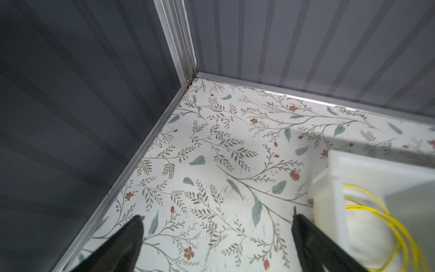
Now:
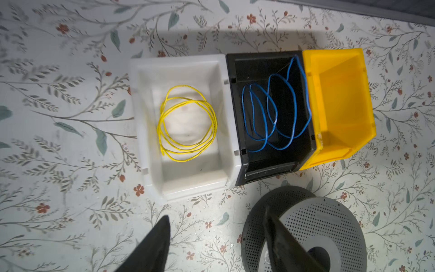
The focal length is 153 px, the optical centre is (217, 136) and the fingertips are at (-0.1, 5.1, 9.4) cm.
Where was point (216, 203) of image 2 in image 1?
out of view
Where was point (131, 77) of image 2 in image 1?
[330, 165]
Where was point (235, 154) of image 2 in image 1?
out of view
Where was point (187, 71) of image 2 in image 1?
[372, 175]
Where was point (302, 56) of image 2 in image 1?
out of view
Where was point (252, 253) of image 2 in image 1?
out of view
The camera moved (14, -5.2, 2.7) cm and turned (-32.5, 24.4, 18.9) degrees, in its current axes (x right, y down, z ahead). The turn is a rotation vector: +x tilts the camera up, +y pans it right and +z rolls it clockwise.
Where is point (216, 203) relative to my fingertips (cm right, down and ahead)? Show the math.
Match in image 1: out of view, so can't triangulate
Depth ≈ 27.2 cm
Right of the camera ≈ -0.2 cm
Down from the camera ≈ 11.2 cm
Offset = (right, down, depth) − fingertips = (-0.2, 11.2, 27.2) − (-0.1, 5.1, 9.4) = (-0.1, 6.1, 17.8) cm
Would closing now pinch that exact spot? no
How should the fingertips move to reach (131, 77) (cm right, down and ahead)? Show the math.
Match in image 1: (330, 165)
Lens distortion: small
Without the rotation = (330, 165) rotated by (32.5, -24.4, -18.9) degrees = (245, 52)
Shift in x = 245 − 131 = 114 px
Pixels from centre = 245 − 217 = 28 px
Depth = (focal length × move right − pixels from centre × move ahead) / shift = (153 × 14 − 28 × 2.7) / 114 = (2142 − 75.6) / 114 = 2066.4 / 114 = 18.1 cm
Right of the camera ≈ -10.3 cm
Down from the camera ≈ -6.5 cm
Offset = (right, down, depth) − fingertips = (-10.3, -6.5, 18.1) − (-0.1, 5.1, 9.4) = (-10.2, -11.6, 8.7) cm
Would closing now pinch that exact spot? no
